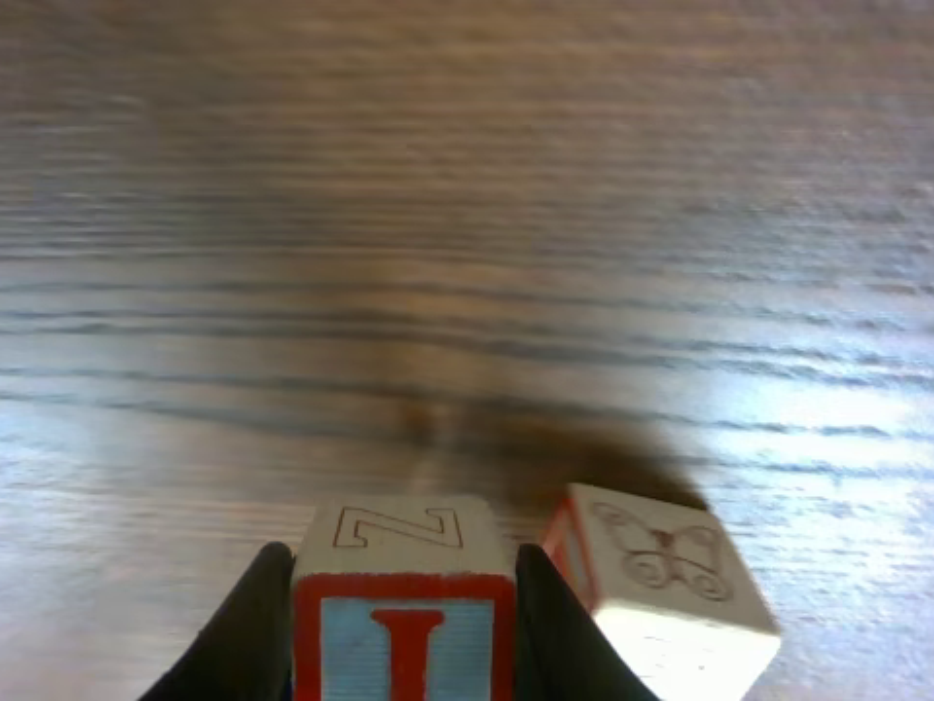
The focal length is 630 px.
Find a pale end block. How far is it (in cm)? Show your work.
Position in the image: (403, 575)
Endpoints: (294, 598), (512, 598)
Size in pixels = 512 - 294 = 218 px
Real size ≈ 2.8 cm
Depth = focal length · real size / size in pixels = 630 · 2.8 / 218 = 8.1 cm
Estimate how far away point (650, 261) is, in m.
0.110
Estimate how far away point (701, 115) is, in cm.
10.0
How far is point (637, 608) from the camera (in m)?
0.105
